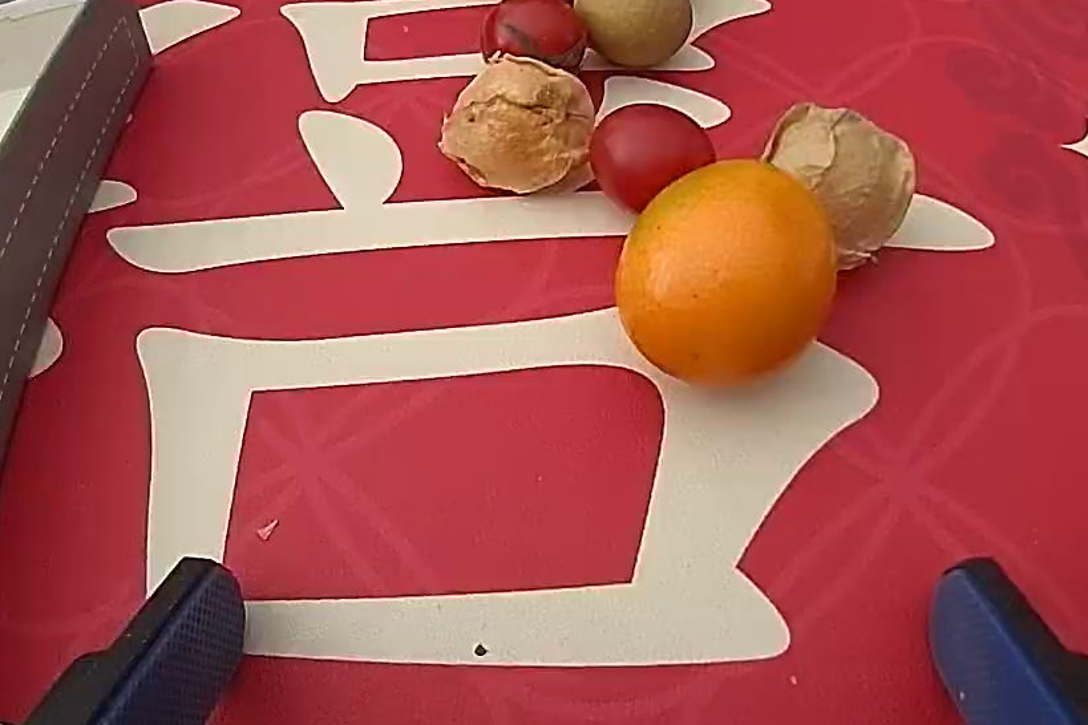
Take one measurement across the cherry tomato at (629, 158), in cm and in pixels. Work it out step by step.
Physical span ≈ 2.1 cm
Edge pixels: (597, 181), (689, 118)
Apparent span = √((689 - 597)² + (181 - 118)²) = 112 px
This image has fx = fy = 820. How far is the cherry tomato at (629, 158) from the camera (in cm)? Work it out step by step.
Depth = focal length × physical span / apparent span = 820 × 2.1 / 112 = 15.4 cm
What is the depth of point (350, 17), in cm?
20.0
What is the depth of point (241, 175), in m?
0.165
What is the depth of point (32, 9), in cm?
16.8
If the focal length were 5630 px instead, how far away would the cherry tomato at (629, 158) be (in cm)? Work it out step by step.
Depth = focal length × physical span / apparent span = 5630 × 2.1 / 112 = 105.6 cm
